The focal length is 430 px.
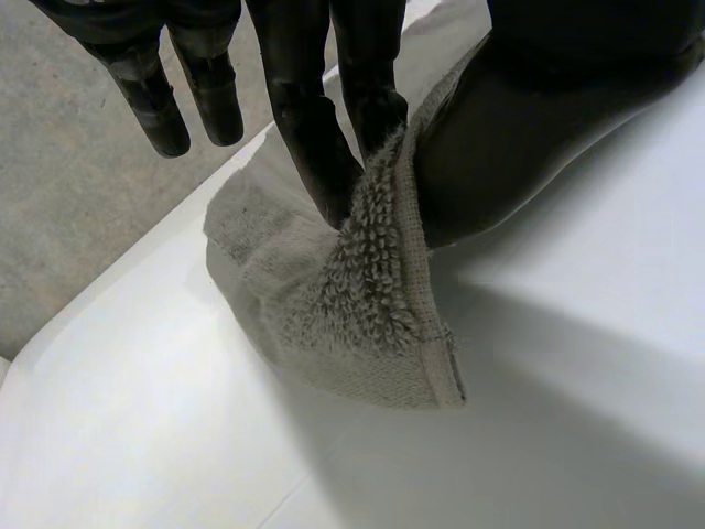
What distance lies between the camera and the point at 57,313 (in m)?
0.575

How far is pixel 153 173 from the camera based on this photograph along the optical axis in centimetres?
58.9

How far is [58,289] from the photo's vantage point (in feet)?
1.867

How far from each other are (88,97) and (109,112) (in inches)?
1.06

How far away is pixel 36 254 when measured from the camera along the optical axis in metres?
0.547

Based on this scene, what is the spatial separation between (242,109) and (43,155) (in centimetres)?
25.7

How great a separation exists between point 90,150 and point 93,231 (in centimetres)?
10.6

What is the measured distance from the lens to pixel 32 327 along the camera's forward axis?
0.566 m

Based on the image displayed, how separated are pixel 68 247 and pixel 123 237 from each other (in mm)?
66

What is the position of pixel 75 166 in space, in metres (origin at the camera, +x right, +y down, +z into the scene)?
(-0.352, -0.128, 0.543)

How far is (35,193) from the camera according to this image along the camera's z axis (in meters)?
0.530

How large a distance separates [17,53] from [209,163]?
0.783 feet

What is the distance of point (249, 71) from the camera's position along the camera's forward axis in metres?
0.613

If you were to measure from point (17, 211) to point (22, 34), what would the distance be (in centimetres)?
20.2

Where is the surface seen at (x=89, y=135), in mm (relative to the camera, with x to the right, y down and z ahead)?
(-333, -168, 541)

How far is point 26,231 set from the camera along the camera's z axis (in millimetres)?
536

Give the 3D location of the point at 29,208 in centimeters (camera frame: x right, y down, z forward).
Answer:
(-40.2, -7.4, 53.1)

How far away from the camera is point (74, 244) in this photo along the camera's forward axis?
22.20 inches
